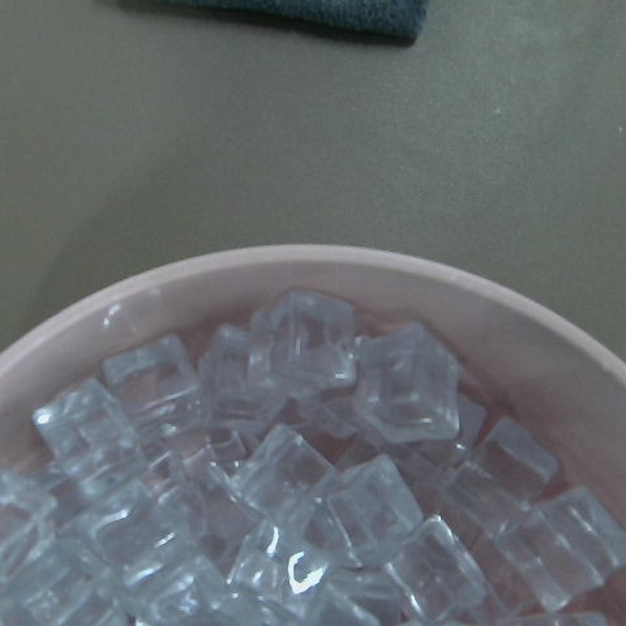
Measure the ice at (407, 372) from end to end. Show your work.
Physical span ≈ 3.2 cm
Edges: (406, 441), (408, 326)
Apparent span = √((408 - 406)² + (441 - 326)²) = 115 px
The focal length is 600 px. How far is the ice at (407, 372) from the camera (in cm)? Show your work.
Distance from the camera = focal length × physical span / apparent span = 600 × 3.2 / 115 = 16.7 cm
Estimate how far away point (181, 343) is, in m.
0.17
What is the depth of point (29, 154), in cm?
23.1
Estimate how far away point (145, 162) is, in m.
0.23
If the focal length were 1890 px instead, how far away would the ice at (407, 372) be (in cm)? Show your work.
Distance from the camera = focal length × physical span / apparent span = 1890 × 3.2 / 115 = 52.6 cm
